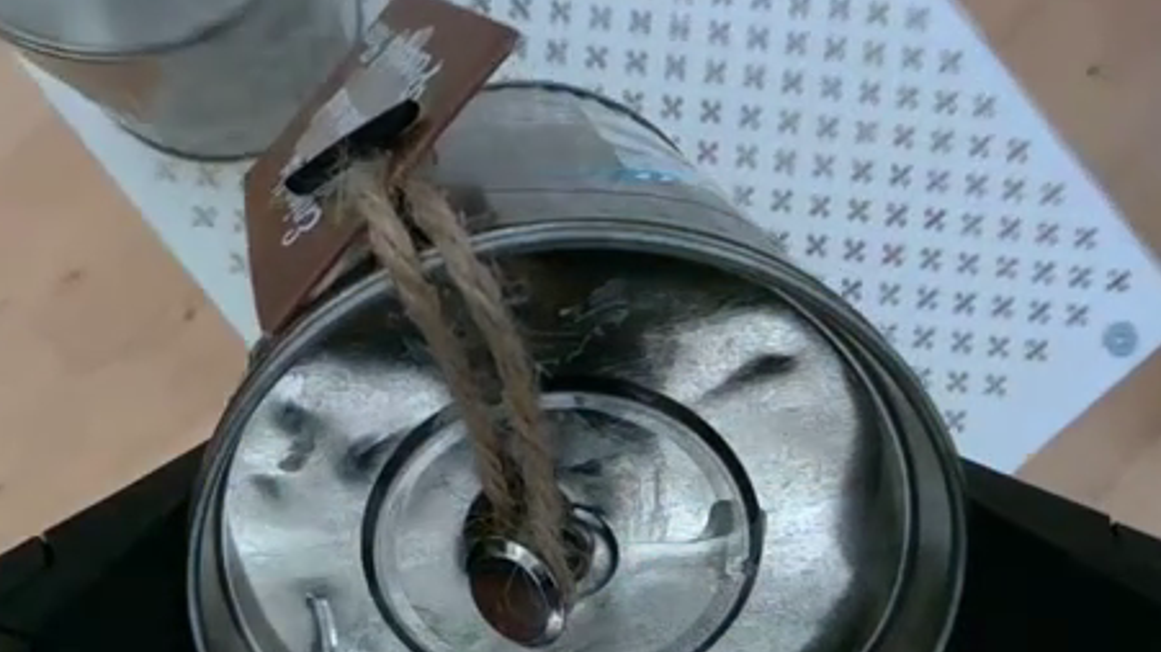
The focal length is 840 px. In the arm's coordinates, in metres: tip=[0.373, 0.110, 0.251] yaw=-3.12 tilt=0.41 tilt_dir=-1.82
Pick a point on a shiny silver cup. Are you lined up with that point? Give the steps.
Shiny silver cup: at (580, 534)
Where the gripper would land: (533, 453)
Gap right in the image ≈ -0.004 m
Gap up in the image ≈ -0.002 m
Image right, in the arm's axes = (cos(yaw), sin(yaw)) = (cos(-3.12), sin(-3.12)) = (-1.000, -0.022)
Image up, in the arm's axes = (-sin(yaw), cos(yaw)) = (0.022, -1.000)
Move = gap right × image right + gap up × image up = -0.004 × (-1.000, -0.022) + (-0.002) × (0.022, -1.000) = (0.004, 0.002) m
Target = tip + move = (0.373, 0.110) + (0.004, 0.002) = (0.377, 0.112) m
Length of the move = √(0.004² + 0.002²) = 0.004 m
Lined up (within 0.02 m)? 0.004 < 0.02, so yes
